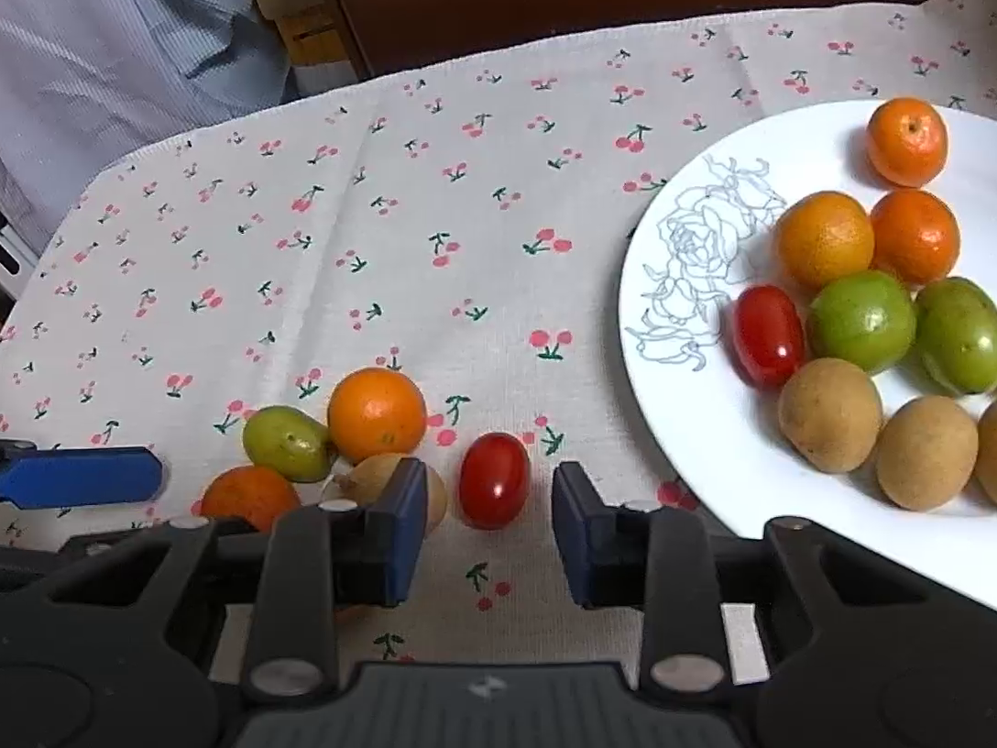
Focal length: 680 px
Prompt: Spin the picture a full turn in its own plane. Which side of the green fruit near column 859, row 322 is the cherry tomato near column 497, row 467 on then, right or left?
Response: left

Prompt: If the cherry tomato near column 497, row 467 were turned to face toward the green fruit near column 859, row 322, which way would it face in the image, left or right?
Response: right

